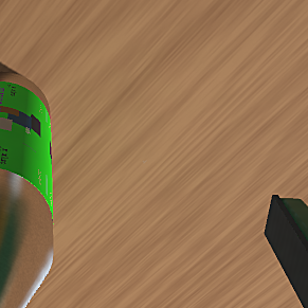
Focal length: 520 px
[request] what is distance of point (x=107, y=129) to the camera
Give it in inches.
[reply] 12.3 in
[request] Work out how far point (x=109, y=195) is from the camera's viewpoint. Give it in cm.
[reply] 33.5 cm
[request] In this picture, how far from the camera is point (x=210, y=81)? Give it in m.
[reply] 0.309 m
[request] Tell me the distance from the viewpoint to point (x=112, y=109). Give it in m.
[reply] 0.306 m
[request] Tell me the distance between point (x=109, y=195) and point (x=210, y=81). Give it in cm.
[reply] 9.4 cm
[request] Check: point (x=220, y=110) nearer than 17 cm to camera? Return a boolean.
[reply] false
